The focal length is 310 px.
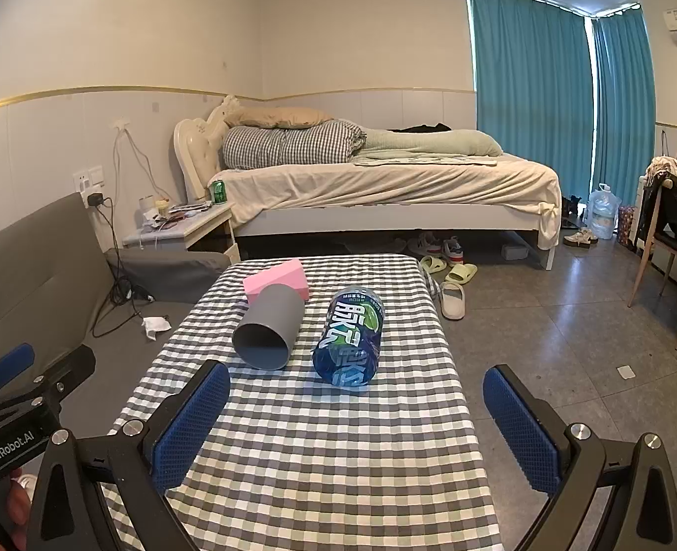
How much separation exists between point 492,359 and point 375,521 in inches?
38.51

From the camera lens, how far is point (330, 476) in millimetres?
220

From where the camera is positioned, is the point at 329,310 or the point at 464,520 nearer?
the point at 464,520

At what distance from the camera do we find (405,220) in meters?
1.50

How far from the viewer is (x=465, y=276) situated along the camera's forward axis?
4.869ft

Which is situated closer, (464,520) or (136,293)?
(464,520)

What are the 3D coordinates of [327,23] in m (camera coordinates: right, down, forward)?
(-0.157, -2.465, 2.243)

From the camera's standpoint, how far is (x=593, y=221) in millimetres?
1943

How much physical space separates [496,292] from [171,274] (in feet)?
4.68

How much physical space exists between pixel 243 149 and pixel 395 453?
5.924 feet

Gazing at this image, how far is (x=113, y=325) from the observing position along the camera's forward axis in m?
0.81

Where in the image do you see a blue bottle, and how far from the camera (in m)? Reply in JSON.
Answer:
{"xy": [350, 339], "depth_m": 0.291}

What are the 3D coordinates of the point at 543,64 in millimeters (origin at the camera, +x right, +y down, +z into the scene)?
(2117, -2257, 2092)

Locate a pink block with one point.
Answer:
(276, 280)

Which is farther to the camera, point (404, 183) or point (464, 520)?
point (404, 183)

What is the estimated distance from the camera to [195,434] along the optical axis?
79mm

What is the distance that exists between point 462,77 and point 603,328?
8.484ft

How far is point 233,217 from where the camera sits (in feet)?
5.11

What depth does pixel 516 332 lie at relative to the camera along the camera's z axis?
3.591 feet
